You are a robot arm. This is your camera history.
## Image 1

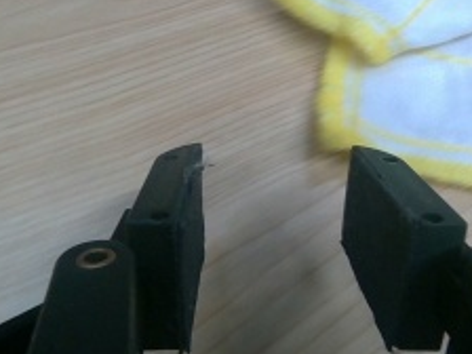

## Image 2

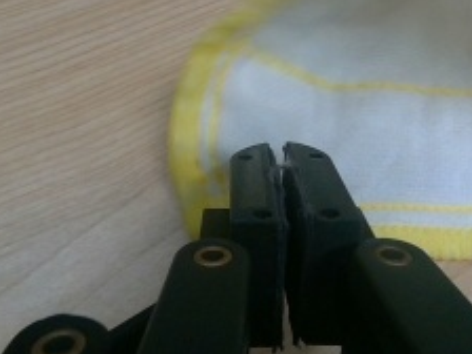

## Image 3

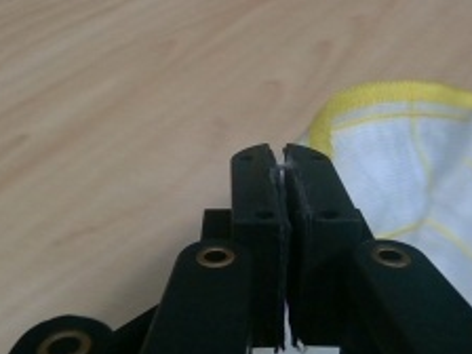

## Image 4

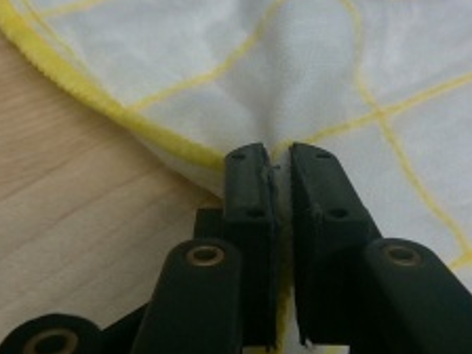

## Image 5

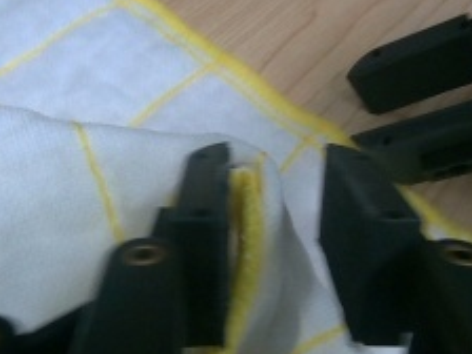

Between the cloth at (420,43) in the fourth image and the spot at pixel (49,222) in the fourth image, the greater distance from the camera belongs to the cloth at (420,43) in the fourth image.
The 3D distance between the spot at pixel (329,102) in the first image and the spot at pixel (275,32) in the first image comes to 4 cm.
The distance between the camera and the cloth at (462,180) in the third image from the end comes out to 21 cm.
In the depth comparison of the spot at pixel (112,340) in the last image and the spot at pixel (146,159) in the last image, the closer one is the spot at pixel (112,340) in the last image.
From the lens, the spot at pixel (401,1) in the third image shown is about 30 cm away.
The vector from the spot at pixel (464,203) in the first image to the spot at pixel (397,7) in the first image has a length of 6 cm.
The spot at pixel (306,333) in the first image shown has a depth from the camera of 11 cm.
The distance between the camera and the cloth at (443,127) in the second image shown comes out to 11 cm.
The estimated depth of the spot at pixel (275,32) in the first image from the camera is 16 cm.
